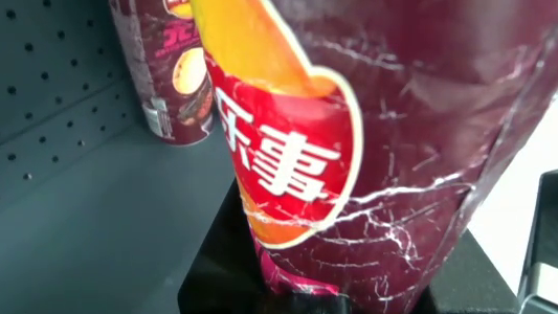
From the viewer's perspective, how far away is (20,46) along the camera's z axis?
24.5cm

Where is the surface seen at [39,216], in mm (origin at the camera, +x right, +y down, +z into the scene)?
(-191, 47, 283)

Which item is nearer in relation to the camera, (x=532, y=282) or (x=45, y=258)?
(x=45, y=258)

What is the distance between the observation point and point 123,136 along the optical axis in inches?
13.93

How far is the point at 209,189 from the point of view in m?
0.33

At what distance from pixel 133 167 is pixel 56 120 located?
0.07 meters

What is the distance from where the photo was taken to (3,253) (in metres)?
0.26

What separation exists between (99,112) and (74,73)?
0.150 ft

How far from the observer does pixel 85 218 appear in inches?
11.39

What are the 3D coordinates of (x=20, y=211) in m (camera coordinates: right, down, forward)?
(-0.205, 0.044, 0.283)

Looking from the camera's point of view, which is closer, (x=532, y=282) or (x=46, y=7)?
(x=46, y=7)

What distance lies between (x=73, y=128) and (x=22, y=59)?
7.3 centimetres

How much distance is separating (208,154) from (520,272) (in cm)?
42.8

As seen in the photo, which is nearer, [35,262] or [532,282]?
[35,262]

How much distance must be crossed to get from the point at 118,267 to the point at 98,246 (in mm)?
25

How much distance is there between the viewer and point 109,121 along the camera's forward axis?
1.104 ft

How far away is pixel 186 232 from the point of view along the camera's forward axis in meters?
0.29

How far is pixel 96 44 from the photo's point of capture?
0.29 m

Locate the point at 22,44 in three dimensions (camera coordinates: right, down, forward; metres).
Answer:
(-0.178, -0.078, 0.245)

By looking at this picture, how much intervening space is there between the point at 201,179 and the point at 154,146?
0.06 m

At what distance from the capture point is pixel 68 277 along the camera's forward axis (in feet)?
0.84
